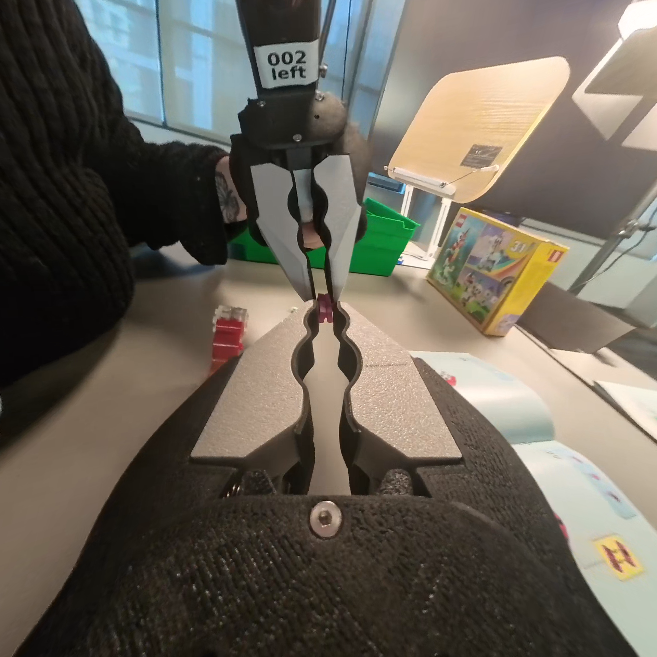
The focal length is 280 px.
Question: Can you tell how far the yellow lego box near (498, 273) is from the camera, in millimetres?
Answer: I'd say 392 mm.

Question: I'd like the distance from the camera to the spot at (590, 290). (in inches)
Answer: I'd estimate 147.6 in.

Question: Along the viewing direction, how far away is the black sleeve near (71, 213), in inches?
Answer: Estimated at 6.6 in.

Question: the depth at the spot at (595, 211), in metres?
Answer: 1.637 m.

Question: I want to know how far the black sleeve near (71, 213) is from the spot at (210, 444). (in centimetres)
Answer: approx 18.9 cm

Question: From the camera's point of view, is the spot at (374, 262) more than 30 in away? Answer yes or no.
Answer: no

